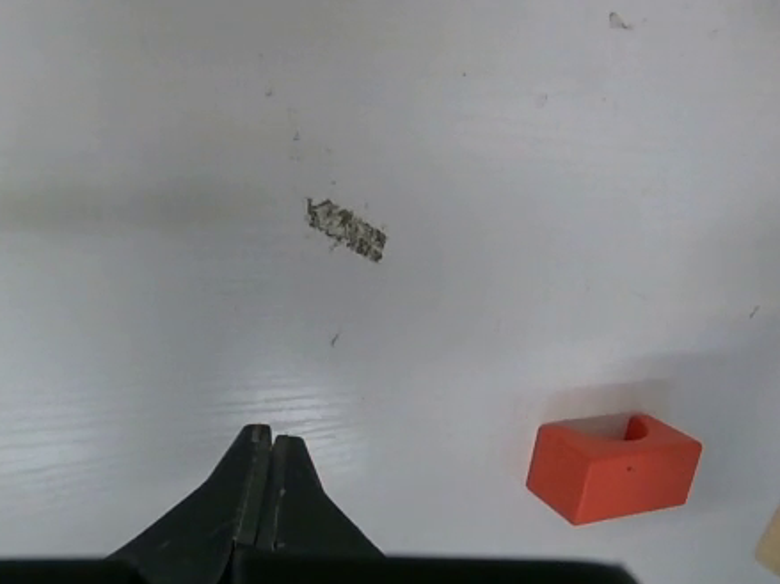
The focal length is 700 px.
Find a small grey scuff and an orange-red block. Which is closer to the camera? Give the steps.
Small grey scuff: at (342, 224), depth ≈ 21.8 cm
Orange-red block: at (594, 478), depth ≈ 26.1 cm
Compare the depths: 21.8 < 26.1
Closer to the camera: small grey scuff
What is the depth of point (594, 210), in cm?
25.2
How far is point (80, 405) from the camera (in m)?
0.207
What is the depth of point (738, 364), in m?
0.316
